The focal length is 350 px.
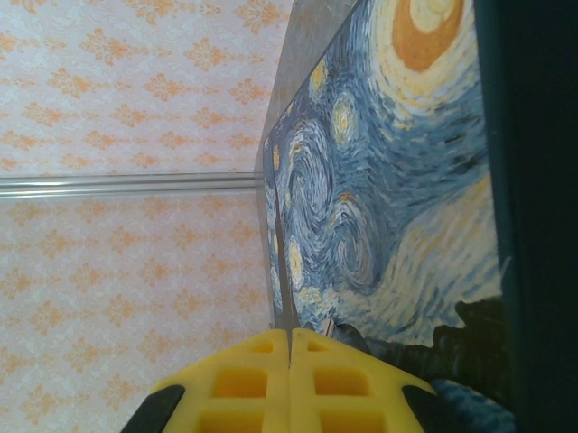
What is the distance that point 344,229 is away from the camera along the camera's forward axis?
0.370 feet

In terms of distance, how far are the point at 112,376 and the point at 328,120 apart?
0.698 meters

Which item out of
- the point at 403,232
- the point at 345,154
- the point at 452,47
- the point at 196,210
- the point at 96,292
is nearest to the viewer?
the point at 452,47

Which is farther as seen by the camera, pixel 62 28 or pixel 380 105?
pixel 62 28

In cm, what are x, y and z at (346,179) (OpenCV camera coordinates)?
(1.7, -1.0, 11.0)

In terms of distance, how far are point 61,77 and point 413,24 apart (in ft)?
1.801

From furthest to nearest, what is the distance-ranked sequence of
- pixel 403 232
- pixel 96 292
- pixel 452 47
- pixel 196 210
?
pixel 196 210 → pixel 96 292 → pixel 403 232 → pixel 452 47

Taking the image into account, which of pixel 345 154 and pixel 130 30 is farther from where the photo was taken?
pixel 130 30

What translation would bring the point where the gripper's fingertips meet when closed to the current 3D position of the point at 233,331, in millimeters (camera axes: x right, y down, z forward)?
(-119, 201, 610)

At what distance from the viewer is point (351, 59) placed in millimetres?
99

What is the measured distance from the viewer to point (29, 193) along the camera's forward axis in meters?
0.700

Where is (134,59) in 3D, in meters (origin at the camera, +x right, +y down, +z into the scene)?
(-0.210, -0.204, 0.464)

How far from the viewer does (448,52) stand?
63mm

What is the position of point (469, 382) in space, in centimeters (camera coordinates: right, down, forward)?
(3.2, 3.1, 6.3)

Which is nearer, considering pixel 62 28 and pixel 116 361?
pixel 62 28

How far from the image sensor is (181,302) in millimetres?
704

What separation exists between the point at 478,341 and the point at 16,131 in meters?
0.716

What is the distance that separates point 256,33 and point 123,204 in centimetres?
48.3

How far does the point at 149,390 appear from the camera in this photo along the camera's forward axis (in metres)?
0.638

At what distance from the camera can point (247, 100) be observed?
0.568 meters

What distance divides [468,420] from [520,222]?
3.8cm

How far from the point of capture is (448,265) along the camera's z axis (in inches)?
2.66

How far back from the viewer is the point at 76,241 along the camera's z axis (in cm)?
70.2

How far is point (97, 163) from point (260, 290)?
413mm

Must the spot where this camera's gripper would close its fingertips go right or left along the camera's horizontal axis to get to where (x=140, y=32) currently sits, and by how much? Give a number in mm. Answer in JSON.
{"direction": "left", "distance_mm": 186}

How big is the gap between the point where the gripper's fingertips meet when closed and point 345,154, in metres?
0.058

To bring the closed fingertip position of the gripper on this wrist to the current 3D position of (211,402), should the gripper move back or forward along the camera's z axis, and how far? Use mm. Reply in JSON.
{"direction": "back", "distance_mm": 34}
